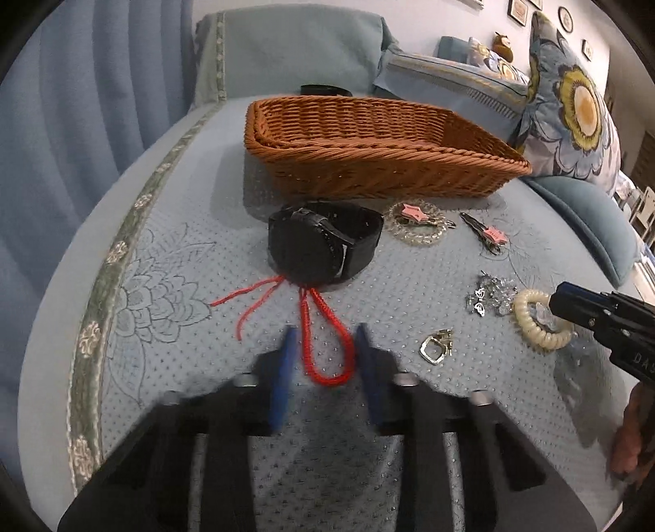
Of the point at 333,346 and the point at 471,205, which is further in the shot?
the point at 471,205

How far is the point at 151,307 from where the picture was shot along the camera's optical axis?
132 millimetres

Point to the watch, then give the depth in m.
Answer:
(323, 245), 0.128 m

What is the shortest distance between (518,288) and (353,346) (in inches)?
5.64

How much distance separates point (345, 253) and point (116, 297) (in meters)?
0.166

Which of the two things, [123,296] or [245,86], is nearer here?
[123,296]

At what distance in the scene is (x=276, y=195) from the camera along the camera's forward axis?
0.213m

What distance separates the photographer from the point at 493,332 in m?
0.131

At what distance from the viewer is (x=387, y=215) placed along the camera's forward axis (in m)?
0.194

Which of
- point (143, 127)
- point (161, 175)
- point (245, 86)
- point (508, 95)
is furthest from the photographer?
point (245, 86)

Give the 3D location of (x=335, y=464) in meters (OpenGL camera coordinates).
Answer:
(0.004, -0.084, -0.085)

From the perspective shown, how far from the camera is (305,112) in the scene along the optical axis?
0.880 feet

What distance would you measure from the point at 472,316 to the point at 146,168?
0.438 m

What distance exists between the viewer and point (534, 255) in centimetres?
18.5

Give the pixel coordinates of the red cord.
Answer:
(305,335)

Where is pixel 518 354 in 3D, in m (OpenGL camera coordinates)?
(0.122, -0.054, -0.120)

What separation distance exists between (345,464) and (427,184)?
217 millimetres

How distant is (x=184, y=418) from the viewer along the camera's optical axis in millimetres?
55

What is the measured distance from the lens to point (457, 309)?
142 millimetres
